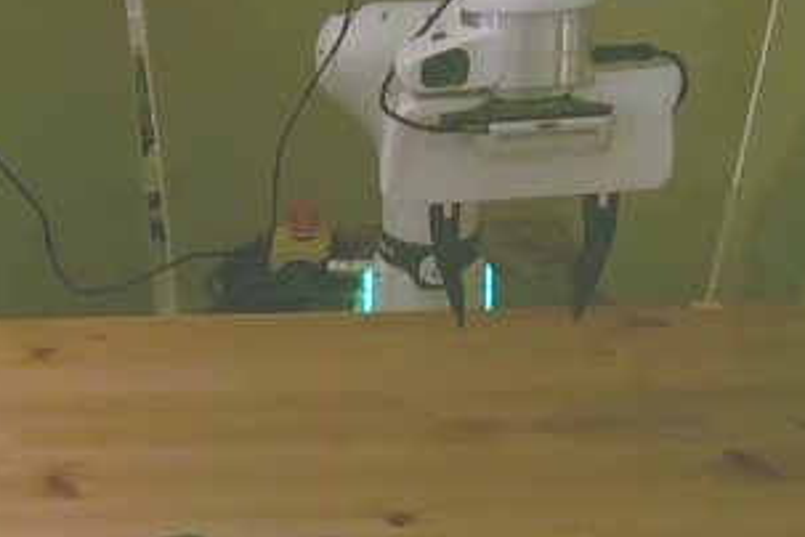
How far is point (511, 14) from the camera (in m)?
0.63
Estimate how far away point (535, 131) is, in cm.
69.1
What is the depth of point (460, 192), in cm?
70.8
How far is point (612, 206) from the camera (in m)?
0.72
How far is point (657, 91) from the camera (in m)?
0.68
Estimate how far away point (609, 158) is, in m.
0.70
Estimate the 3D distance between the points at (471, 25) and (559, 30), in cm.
5.6
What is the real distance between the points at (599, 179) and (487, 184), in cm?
7.6
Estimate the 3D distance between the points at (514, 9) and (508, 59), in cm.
3.0
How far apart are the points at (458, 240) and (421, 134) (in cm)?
8.4
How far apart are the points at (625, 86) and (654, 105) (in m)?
0.02
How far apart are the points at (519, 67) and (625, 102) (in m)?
0.09
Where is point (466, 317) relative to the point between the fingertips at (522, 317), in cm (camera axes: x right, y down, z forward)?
-4.4, 0.1, -1.2
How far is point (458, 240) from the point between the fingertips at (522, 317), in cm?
8.5
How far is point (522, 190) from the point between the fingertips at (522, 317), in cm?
10.6
